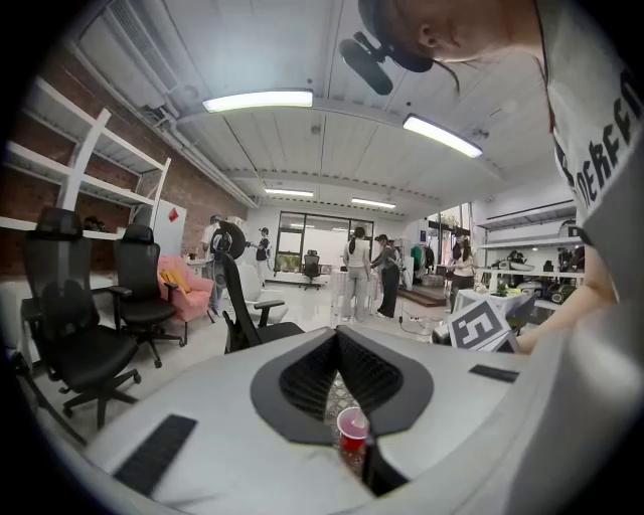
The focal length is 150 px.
### depth from camera for pixel (370, 222)
~4.61m

### Pixel (429, 155) or pixel (266, 150): which one is farther away from the camera?
pixel (266, 150)

### Estimate the distance between the camera and pixel (263, 218).
~4.30m

### the depth at pixel (298, 281)?
~4.34m

